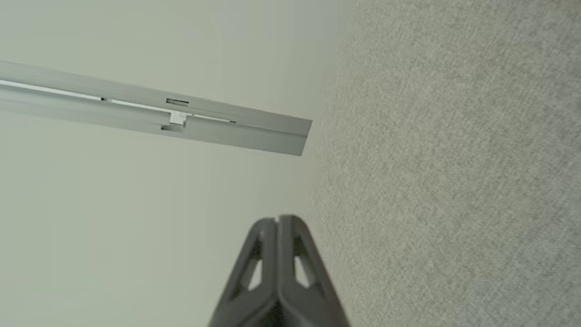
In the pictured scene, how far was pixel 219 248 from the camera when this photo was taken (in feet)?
2.920

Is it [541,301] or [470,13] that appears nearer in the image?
[541,301]

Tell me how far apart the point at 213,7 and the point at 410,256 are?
1.767 feet

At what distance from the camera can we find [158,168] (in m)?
0.775

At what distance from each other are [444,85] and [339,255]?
131mm

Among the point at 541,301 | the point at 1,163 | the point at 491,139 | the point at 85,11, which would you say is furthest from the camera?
the point at 1,163

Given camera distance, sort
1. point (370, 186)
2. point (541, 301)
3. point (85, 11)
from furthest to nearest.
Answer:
point (85, 11) > point (370, 186) > point (541, 301)

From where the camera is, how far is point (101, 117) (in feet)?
2.310

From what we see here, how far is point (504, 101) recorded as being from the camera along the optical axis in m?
0.187

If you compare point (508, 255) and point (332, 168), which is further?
point (332, 168)

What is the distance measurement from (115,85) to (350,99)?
480 mm

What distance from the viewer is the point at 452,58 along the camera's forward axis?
224 millimetres

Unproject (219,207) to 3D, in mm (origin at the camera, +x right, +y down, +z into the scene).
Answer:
(-131, 83, 840)

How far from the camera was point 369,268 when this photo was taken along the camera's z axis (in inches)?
10.21

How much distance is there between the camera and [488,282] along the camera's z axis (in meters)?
0.176

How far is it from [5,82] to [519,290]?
0.728 meters

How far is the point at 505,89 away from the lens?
7.36 inches

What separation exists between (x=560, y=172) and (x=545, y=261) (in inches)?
1.20

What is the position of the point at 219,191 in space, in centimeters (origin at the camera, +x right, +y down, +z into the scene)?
(-12.8, 5.3, 82.2)

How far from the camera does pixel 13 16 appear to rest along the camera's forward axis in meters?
0.619

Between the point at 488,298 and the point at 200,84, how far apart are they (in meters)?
0.607

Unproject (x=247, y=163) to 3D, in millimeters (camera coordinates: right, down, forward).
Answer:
(-76, 1, 802)

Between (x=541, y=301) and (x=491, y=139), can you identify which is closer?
(x=541, y=301)
